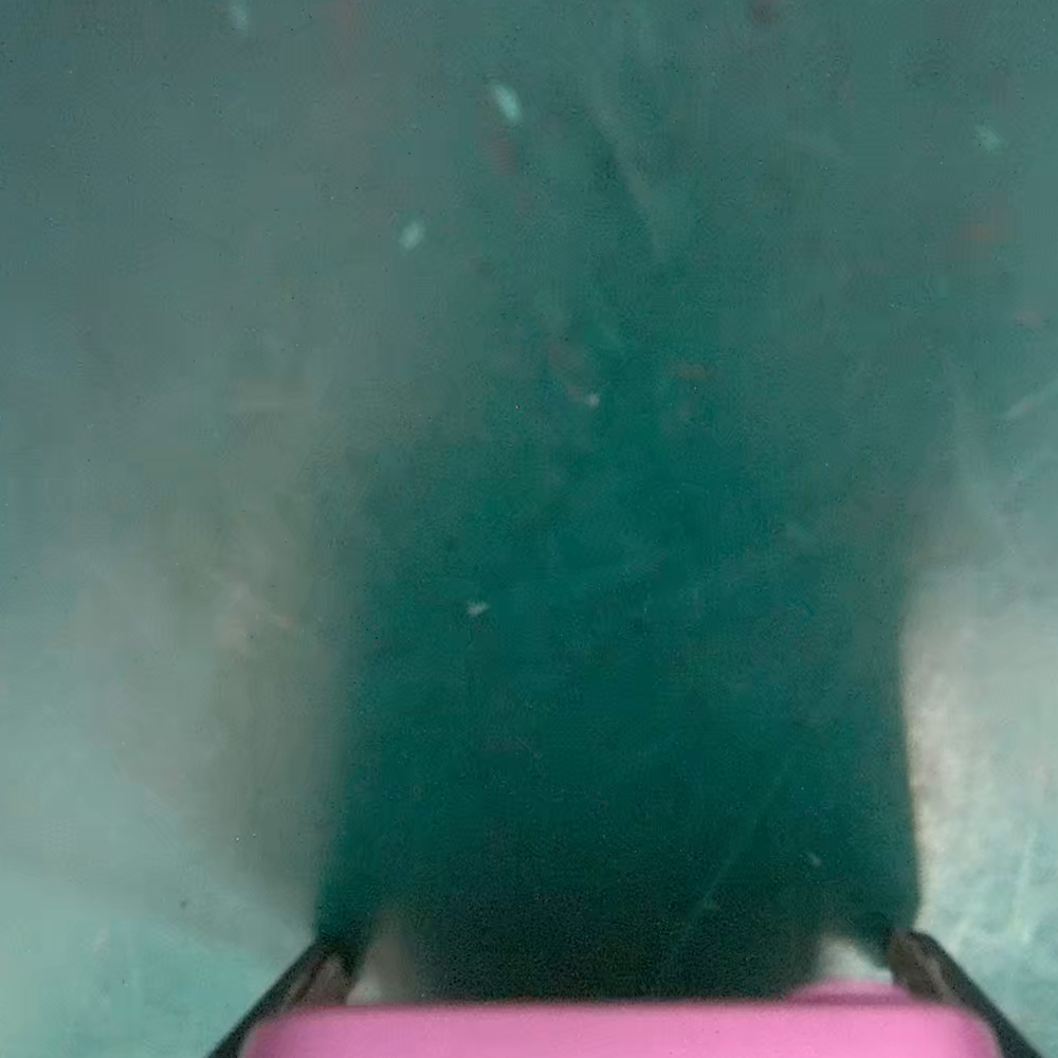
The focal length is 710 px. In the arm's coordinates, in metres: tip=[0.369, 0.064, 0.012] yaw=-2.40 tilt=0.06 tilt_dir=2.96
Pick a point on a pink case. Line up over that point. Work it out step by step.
Pink case: pixel (840, 1044)
Where the gripper would land: (607, 973)
Error right in the image ≈ 0.020 m
Error up in the image ≈ 0.026 m (as if seen from straight overhead; perspective puts the point's pixel below the landing spot)
Image right, in the arm's axes = (cos(yaw), sin(yaw)) = (cos(-2.40), sin(-2.40)) = (-0.737, -0.675)
Image up, in the arm's axes = (-sin(yaw), cos(yaw)) = (0.675, -0.737)
Move = error right × image right + error up × image up = 0.020 × (-0.737, -0.675) + 0.026 × (0.675, -0.737) = (0.003, -0.033) m
Goal = tip + move = (0.369, 0.064) + (0.003, -0.033) = (0.372, 0.031) m
Length of the move = √(0.003² + (-0.033)²) = 0.033 m
Already lined up (within 0.02 m)? 0.033 ≥ 0.02, so no
